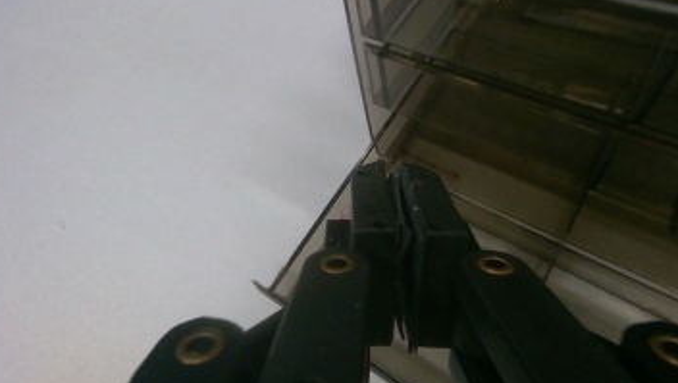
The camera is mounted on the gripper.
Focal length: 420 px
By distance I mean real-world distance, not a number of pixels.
Q1. Please compute the straight-line distance between the spot at pixel x=87, y=333 and the spot at pixel x=22, y=81. A rough figure will do.
A1. Roughly 189 mm

Q2. Say which is more distant from the camera: the spot at pixel x=106, y=291 or the spot at pixel x=557, y=127.
A2. The spot at pixel x=106, y=291

Q3. Could you estimate how far the spot at pixel x=141, y=347 is from the camera? A rough figure will do.
A3. Roughly 171 mm

Q4. Which is the more distant of the spot at pixel x=87, y=333 and the spot at pixel x=22, y=81?
A4. The spot at pixel x=22, y=81

Q5. the depth at the spot at pixel x=160, y=306? A rough figure will do.
A5. Roughly 178 mm

Q6. Distance of the spot at pixel x=8, y=266 from camera < 300 mm?
A6. Yes

